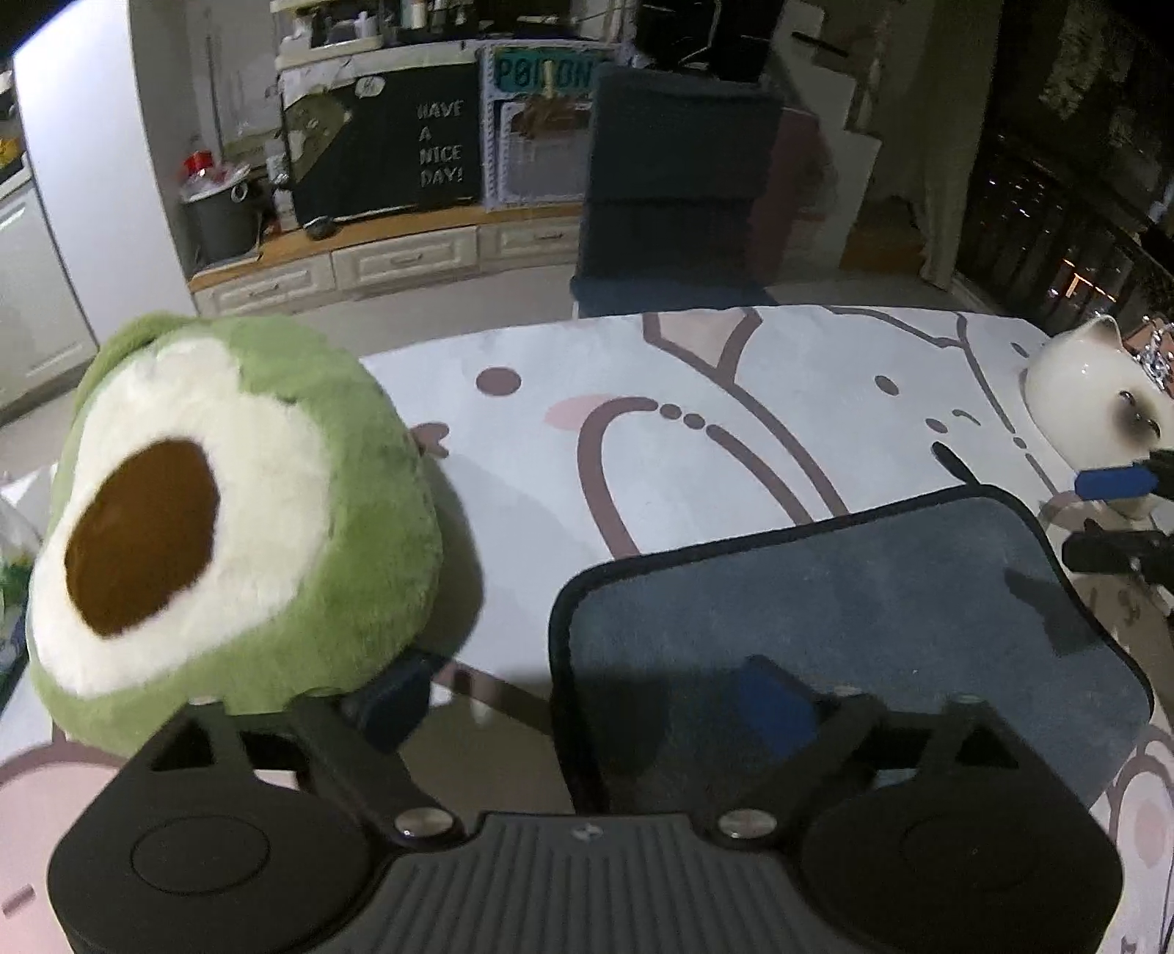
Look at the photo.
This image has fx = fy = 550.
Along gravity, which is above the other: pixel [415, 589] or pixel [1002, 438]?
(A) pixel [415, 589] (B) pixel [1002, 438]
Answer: (A) pixel [415, 589]
